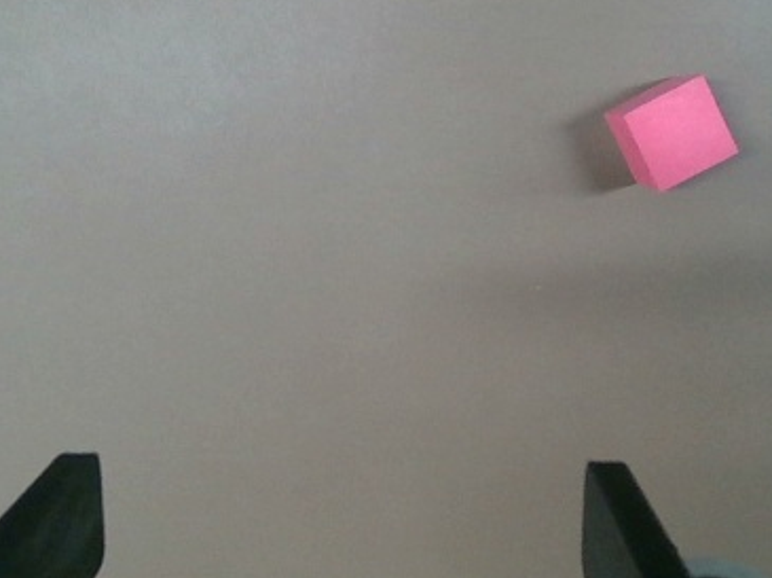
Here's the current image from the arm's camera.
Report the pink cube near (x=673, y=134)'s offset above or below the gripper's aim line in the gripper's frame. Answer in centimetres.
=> 7.0 up
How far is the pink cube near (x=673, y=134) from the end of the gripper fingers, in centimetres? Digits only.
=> 44.5
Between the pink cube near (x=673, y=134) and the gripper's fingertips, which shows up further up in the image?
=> the pink cube near (x=673, y=134)
